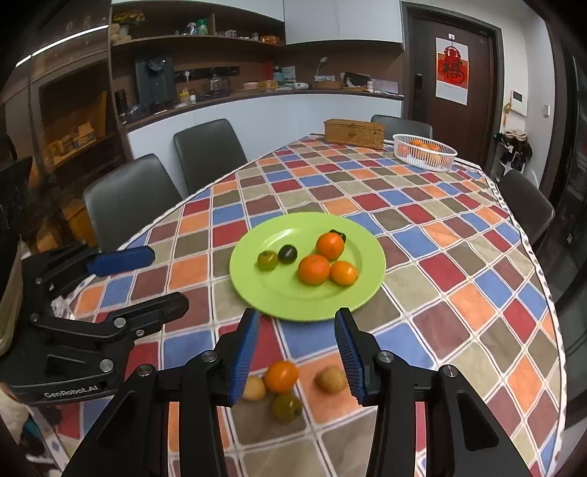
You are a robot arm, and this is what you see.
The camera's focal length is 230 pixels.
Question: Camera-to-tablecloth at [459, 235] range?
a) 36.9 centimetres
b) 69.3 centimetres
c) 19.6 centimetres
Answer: a

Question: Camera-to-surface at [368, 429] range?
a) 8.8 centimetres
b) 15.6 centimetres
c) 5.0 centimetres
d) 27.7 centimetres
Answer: b

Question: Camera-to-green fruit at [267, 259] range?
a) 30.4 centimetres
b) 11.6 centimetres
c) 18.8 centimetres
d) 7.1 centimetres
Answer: a

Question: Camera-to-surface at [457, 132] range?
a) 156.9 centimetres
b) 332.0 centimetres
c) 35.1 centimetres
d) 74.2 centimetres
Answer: a

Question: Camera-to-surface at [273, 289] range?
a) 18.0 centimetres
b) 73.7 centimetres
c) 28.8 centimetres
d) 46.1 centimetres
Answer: c

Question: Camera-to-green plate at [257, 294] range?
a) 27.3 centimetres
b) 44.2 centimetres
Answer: a

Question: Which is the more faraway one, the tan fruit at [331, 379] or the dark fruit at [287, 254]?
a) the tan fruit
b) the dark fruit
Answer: b

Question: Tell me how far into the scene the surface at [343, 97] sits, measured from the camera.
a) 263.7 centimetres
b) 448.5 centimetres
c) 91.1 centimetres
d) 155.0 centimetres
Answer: d

